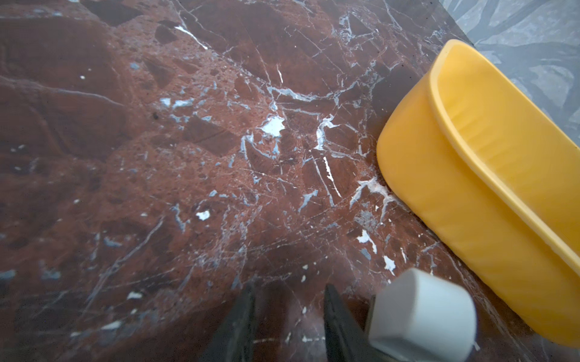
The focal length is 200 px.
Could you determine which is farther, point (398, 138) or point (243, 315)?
point (398, 138)

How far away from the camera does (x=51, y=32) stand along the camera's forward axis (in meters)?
0.119

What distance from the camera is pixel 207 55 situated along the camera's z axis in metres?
0.155

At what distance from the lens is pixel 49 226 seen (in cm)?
8.7

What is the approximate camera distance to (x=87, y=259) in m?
0.087

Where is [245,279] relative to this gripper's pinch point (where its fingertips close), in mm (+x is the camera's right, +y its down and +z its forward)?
(-22, -2, 12)

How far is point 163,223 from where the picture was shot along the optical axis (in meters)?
0.103

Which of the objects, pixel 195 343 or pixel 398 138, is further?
pixel 398 138

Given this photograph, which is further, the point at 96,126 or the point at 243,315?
the point at 96,126

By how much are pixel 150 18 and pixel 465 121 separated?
0.313m

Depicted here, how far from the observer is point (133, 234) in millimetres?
96

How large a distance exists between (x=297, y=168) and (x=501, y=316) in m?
0.201

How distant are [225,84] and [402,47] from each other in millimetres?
287

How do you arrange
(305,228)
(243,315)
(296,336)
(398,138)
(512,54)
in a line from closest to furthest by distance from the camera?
(243,315) < (296,336) < (305,228) < (398,138) < (512,54)

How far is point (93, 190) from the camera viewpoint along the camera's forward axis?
0.319 feet

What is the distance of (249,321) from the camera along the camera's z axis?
0.084 metres

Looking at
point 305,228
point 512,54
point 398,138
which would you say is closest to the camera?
point 305,228

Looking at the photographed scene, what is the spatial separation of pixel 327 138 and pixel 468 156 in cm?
9.0

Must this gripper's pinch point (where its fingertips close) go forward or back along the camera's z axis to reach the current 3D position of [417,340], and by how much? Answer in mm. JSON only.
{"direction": "back", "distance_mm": 32}

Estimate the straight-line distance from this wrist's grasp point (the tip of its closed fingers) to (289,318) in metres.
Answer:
0.022

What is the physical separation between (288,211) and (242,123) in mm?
66

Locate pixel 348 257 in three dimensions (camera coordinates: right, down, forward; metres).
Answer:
(0.039, 0.048, 0.134)

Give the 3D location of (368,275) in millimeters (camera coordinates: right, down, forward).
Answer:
(53, 59, 134)

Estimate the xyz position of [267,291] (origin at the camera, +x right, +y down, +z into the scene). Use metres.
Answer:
(-0.011, 0.055, 0.108)

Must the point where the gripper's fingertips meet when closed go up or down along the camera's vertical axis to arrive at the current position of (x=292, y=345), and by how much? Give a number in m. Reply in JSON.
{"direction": "down", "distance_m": 0.028}

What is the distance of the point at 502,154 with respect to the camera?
0.741 feet

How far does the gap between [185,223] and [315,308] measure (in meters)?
0.083
